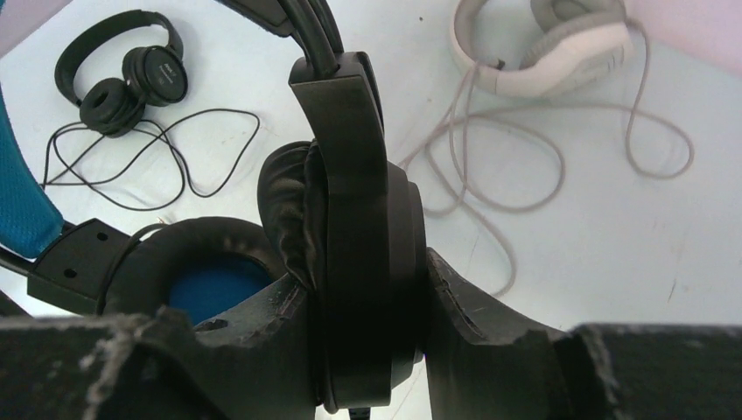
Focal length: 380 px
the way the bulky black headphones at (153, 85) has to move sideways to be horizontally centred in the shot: right.
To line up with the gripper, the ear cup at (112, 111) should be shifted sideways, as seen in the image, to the right.
